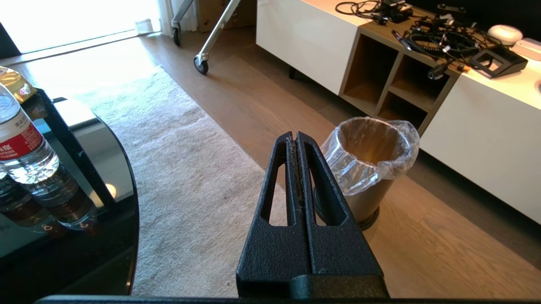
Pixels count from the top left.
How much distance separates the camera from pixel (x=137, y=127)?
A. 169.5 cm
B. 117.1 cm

B. 117.1 cm

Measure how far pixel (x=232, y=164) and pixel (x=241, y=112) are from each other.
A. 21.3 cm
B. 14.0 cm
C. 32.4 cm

C. 32.4 cm

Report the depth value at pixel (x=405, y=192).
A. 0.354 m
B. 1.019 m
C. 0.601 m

B. 1.019 m

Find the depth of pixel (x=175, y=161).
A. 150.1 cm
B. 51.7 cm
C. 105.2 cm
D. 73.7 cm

C. 105.2 cm

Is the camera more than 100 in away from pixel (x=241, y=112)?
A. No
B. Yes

A. No

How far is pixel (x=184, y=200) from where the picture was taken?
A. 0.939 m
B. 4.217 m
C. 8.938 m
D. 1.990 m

A. 0.939 m

